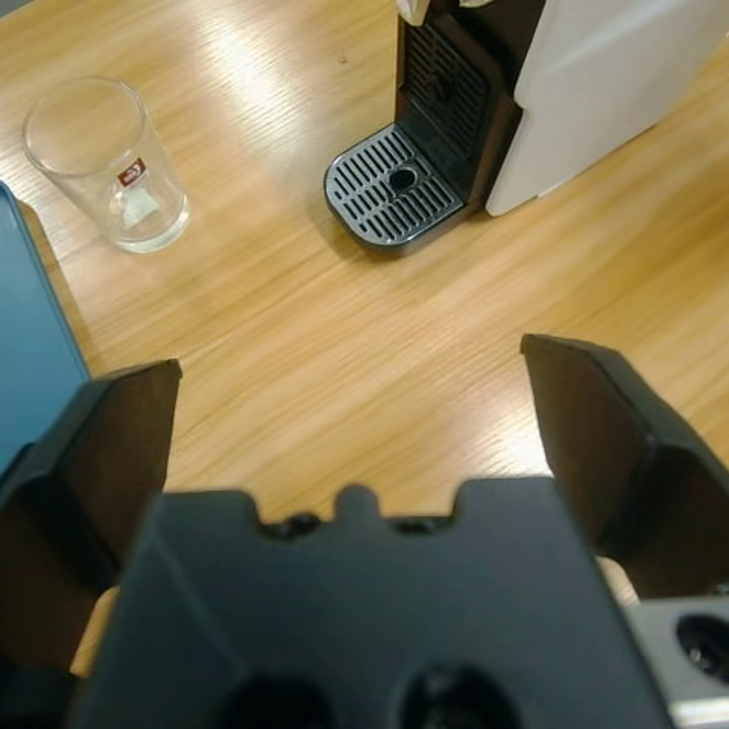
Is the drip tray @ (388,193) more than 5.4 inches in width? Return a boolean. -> false
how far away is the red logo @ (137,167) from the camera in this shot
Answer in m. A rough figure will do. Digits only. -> 0.26
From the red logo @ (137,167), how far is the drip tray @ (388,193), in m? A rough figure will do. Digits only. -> 0.16
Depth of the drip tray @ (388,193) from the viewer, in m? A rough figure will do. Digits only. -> 0.31
